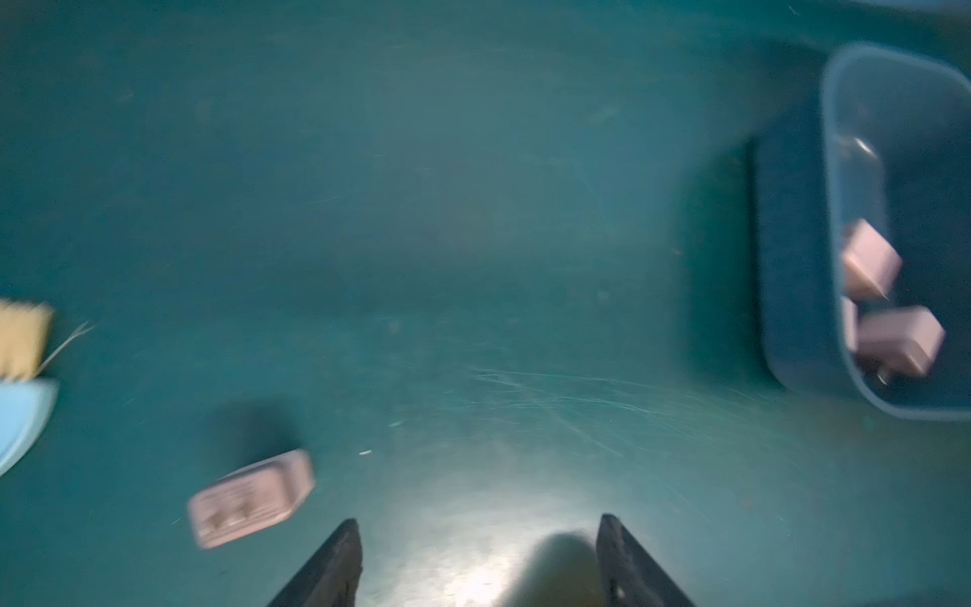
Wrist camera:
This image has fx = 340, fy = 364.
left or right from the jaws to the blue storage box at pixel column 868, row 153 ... Right.
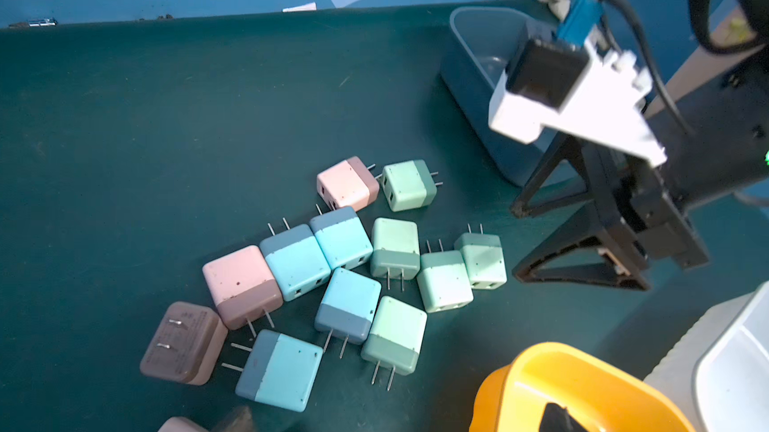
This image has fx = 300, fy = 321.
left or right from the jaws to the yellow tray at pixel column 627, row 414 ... Right.
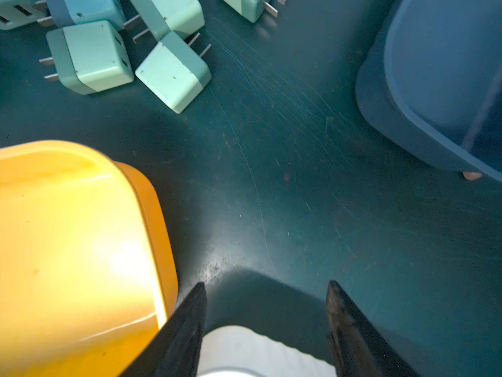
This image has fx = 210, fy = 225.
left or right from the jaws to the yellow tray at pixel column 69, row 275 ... Left.
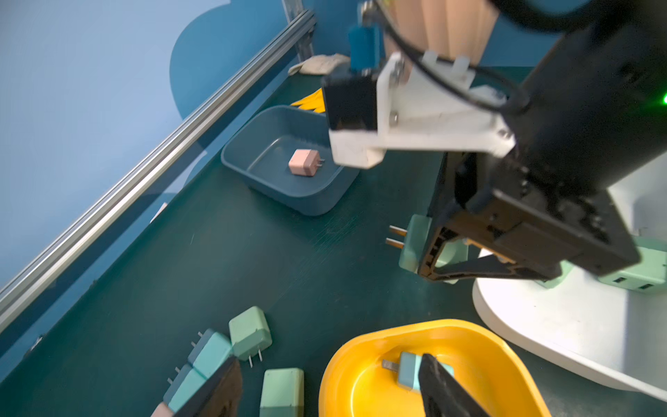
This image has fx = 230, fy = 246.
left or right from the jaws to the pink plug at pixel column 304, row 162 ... Left.
